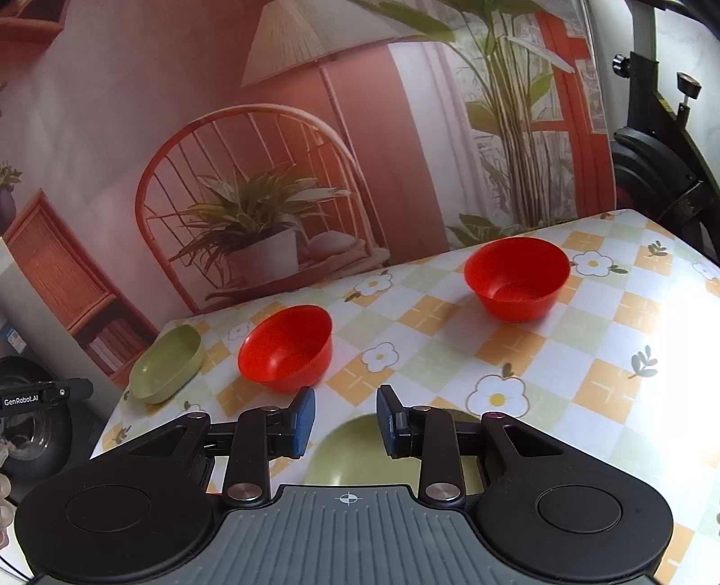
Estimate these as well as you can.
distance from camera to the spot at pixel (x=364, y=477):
0.243 m.
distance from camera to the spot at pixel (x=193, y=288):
0.649 m.
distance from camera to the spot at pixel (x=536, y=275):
0.347 m.
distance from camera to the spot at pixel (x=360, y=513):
0.052 m.
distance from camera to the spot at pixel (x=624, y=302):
0.276 m.
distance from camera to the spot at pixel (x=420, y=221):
0.586 m.
